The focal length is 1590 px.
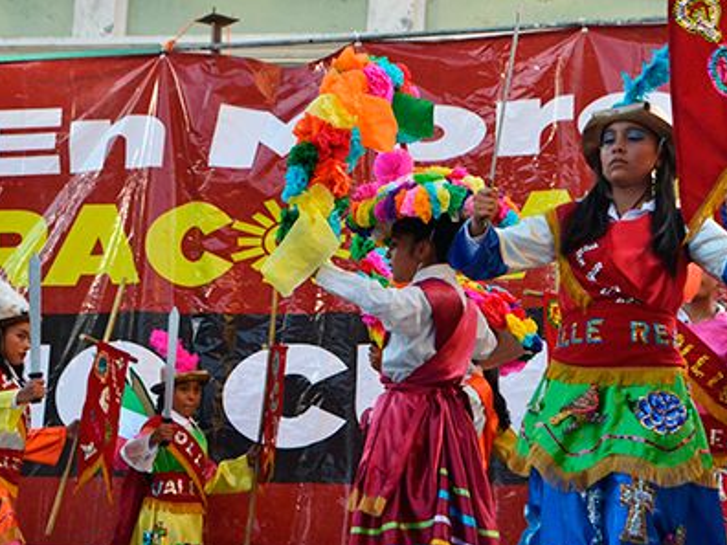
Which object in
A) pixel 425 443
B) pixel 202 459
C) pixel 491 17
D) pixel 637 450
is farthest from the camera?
pixel 491 17

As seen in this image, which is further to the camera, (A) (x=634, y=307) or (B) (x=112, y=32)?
(B) (x=112, y=32)

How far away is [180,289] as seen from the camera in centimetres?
700

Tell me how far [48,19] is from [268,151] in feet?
17.2

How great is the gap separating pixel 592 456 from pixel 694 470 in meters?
0.28

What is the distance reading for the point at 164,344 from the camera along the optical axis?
6.88 meters

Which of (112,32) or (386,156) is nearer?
(386,156)

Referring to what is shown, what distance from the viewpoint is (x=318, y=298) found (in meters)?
6.91

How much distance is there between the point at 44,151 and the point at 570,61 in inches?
94.0

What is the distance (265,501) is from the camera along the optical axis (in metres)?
6.80

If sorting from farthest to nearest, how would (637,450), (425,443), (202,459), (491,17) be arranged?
1. (491,17)
2. (202,459)
3. (425,443)
4. (637,450)

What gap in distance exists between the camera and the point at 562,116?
6.71 meters

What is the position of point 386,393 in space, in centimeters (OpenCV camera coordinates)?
(8, 40, 524)

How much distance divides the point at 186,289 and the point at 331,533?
4.10 feet

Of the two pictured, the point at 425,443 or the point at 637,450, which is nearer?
the point at 637,450

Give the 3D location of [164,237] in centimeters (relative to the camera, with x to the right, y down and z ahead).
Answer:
(-88, -15, 702)

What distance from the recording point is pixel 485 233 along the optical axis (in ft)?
15.3

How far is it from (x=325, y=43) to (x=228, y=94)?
0.50m

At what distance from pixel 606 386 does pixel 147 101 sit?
337 cm

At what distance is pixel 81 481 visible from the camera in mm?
6279

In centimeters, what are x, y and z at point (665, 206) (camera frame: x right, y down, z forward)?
(86, -19, 456)

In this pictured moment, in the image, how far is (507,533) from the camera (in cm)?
651

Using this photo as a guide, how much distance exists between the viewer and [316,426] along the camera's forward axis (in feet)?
22.3
